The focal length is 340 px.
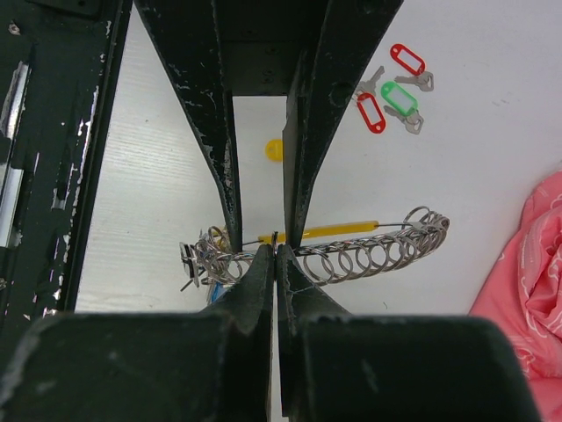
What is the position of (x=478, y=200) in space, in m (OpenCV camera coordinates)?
(0.240, -0.015, 0.414)

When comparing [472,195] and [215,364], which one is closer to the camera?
[215,364]

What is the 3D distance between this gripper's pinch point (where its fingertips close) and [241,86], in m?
0.077

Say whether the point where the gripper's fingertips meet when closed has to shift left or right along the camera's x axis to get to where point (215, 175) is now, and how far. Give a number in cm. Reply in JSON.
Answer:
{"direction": "left", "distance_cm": 2.4}

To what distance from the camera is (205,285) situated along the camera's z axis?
32.6 cm

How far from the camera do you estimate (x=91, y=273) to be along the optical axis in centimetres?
31.0

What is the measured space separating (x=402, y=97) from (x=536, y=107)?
0.663 feet

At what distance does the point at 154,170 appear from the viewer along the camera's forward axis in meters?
0.332

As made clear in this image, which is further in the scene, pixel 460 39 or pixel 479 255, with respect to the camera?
pixel 460 39

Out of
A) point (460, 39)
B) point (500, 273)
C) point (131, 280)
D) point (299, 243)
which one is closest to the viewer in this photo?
point (299, 243)

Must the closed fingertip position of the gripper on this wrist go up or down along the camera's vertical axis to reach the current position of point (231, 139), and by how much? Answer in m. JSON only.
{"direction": "up", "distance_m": 0.044}

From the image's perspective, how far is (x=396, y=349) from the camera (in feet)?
0.104

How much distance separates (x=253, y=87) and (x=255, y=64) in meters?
0.020

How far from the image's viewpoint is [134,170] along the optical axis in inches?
12.90

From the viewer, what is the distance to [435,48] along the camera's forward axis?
0.421m

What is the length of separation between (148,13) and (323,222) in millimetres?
296

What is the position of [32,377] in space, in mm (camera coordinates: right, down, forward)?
(-22, 15, 30)

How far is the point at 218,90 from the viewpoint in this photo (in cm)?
11.0

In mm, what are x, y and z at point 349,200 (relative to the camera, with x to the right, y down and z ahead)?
(75, -12, 375)

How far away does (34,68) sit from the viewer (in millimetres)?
313

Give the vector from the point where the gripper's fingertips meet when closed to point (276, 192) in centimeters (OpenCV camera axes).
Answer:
(-0.3, -3.8, 20.7)

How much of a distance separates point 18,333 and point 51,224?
9.5cm

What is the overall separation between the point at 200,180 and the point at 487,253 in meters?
0.345

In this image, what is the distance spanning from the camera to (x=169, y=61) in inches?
3.95

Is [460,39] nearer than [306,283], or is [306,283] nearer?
[306,283]

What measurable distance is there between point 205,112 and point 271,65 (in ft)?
0.137

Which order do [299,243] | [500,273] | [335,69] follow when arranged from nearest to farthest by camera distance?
[335,69]
[299,243]
[500,273]
